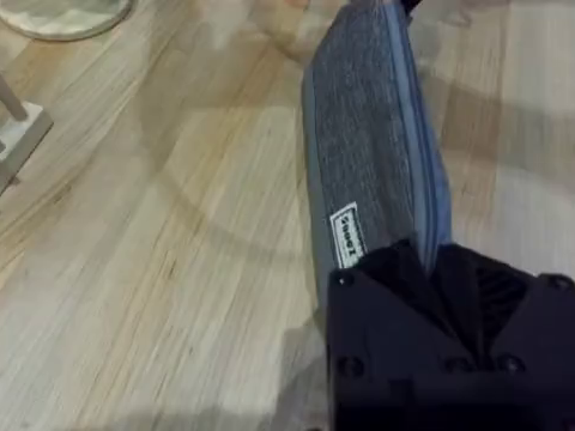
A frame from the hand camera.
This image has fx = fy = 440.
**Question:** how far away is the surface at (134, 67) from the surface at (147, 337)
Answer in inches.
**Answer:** Somewhere around 8.1 in.

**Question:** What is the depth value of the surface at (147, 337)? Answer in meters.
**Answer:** It's roughly 0.246 m from the lens.

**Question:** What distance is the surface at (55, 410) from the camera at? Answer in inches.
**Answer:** Close to 8.9 in.

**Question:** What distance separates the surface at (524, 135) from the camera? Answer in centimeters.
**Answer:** I'd say 34.0 cm.

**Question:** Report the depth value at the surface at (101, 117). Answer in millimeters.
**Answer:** About 316 mm.

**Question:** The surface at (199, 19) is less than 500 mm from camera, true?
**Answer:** yep

